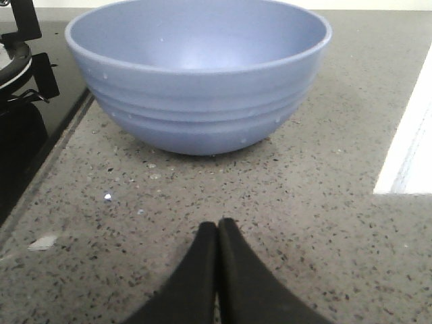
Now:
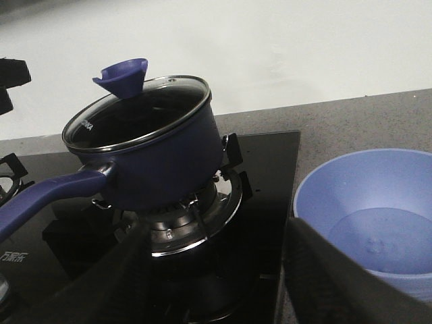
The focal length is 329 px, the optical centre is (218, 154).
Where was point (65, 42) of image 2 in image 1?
out of view
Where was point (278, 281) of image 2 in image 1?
[46, 149]
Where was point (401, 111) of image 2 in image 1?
hidden
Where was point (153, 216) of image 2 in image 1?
out of view
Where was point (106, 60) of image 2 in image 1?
out of view
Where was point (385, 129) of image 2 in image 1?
hidden
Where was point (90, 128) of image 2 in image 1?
out of view
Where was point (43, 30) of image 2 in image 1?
out of view
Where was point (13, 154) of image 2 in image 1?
out of view
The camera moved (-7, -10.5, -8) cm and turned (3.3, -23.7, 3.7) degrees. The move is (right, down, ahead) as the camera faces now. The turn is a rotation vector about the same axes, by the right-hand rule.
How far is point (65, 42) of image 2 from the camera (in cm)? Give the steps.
Match in image 1: out of view, so can't triangulate
Estimated depth ≈ 65.6 cm
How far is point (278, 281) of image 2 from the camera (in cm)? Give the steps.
Match in image 1: (46, 149)
Lens distortion: small
Without the rotation = (46, 149) rotated by (-3.3, 23.7, -3.7) degrees = (196, 173)
Parallax in y = 173 − 281 = -108 px
Pixels from centre = 173 − 154 = 19 px
Depth = (focal length × move down − pixels from centre × move ahead) / parallax = (329 × (-10.5) − 19 × (-8)) / (-108) = (-3454.5 − (-152)) / (-108) = -3302.5 / (-108) = 30.6 cm
